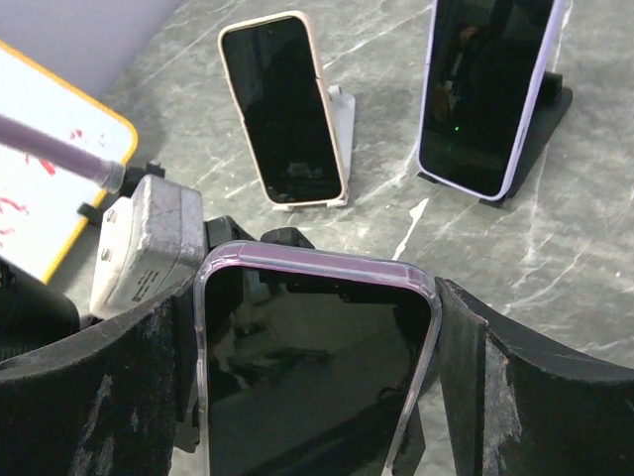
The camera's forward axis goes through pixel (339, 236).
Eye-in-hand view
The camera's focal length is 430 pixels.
Locate the phone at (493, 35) in 3D relative to the camera. Output x, y, z in centimetres, where the axes are x right, y up, z forward.
Answer: 9.1, 11.9, 25.3
